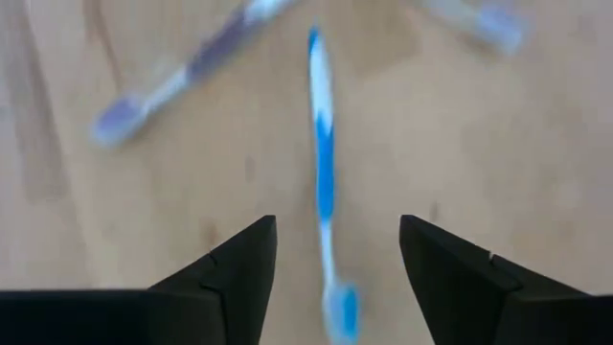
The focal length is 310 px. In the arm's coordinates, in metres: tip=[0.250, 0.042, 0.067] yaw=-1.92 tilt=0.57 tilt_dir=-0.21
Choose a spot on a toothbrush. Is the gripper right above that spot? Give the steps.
Toothbrush: pixel (124, 118)
Spot straight below the gripper: (337, 230)
Gap right in the picture: about -0.135 m
Gap up in the picture: about 0.069 m
Picture right, in the arm's axes = (cos(yaw), sin(yaw)) = (cos(-1.92), sin(-1.92)) = (-0.342, -0.940)
Picture up, in the arm's axes = (-sin(yaw), cos(yaw)) = (0.940, -0.342)
Move = gap right * picture right + gap up * picture up = -0.135 * (-0.342, -0.940) + 0.069 * (0.940, -0.342) = (0.111, 0.103) m
Target = tip + move = (0.250, 0.042) + (0.111, 0.103) = (0.361, 0.145) m
Length of the move = sqrt(0.111^2 + 0.103^2) = 0.151 m
Lined up (within 0.02 m)? 0.151 >= 0.02, so no
